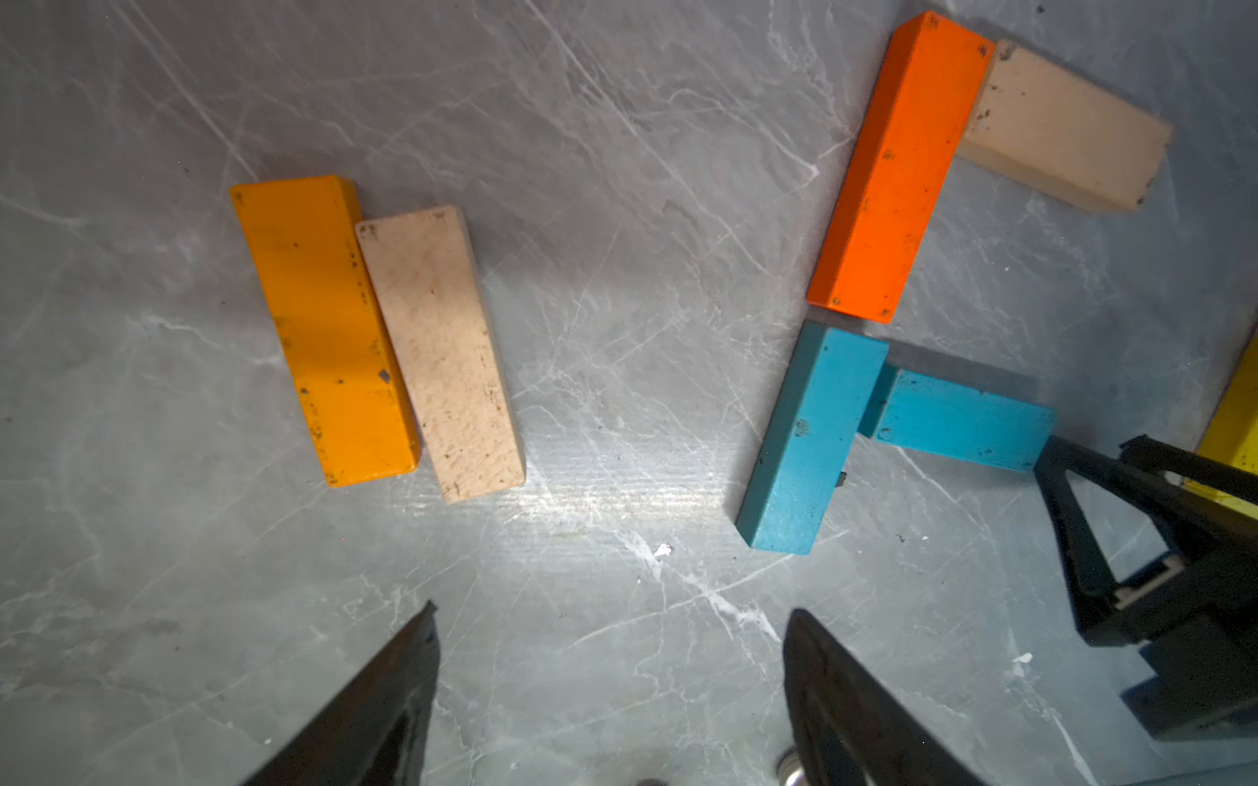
So how long's the tan block seen at [439, 355] (inches)? Answer: 3.5 inches.
Along the viewing direction, how far away is the orange-yellow block seen at [324, 331] (inches)? Answer: 5.2 inches.
To pick up the orange-yellow block seen at [324, 331], how wide is it across (inches)? Answer: 1.2 inches.
More than 0.57 inches wide: is that true of the tan block seen at [439, 355]? Answer: Yes.
How far is the orange-yellow block seen at [324, 331] located from the tan block seen at [439, 355] (inches)? Answer: 1.3 inches.
